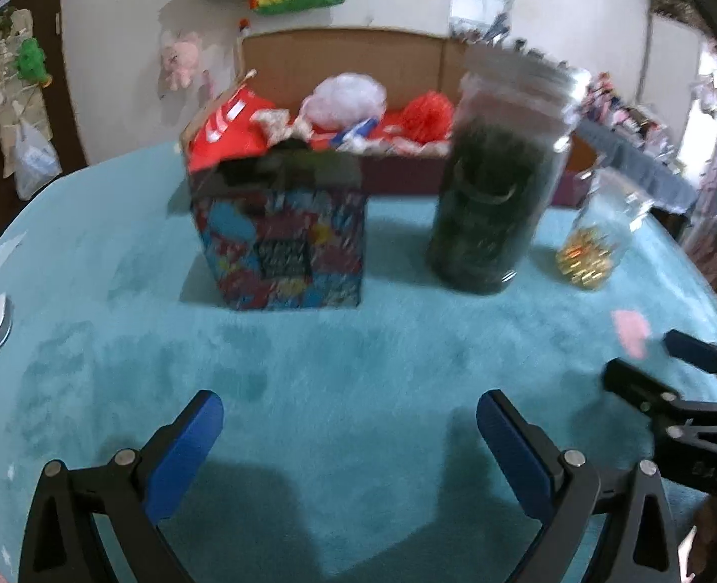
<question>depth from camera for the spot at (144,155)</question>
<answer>about 33.5 cm</answer>
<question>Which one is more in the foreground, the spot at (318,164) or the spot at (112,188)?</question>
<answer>the spot at (318,164)</answer>
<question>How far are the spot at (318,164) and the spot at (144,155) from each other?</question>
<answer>about 39.2 cm</answer>
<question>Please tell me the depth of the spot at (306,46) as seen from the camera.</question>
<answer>about 31.6 cm</answer>
